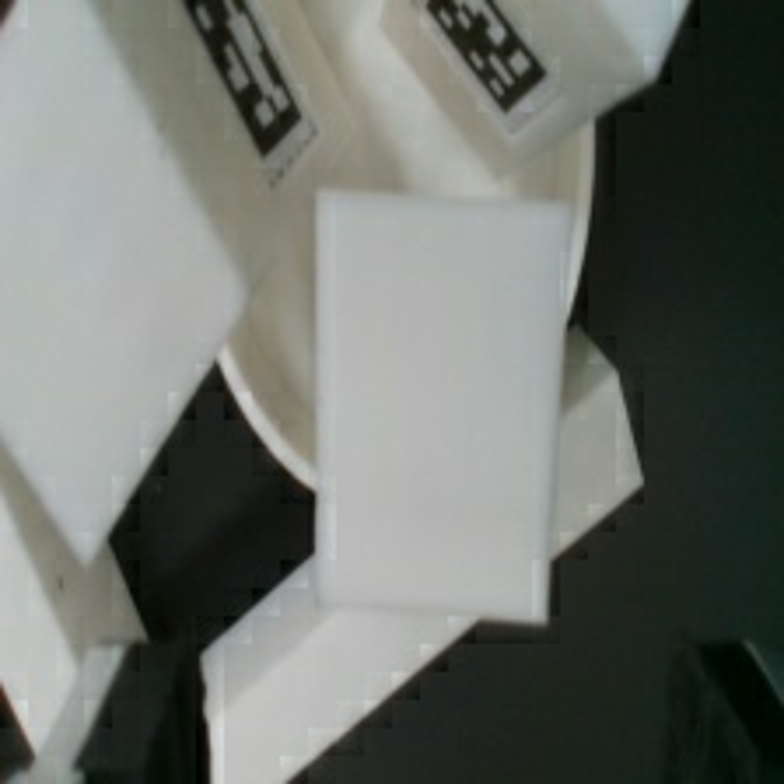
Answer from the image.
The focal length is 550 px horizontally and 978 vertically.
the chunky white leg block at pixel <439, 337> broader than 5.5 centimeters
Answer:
no
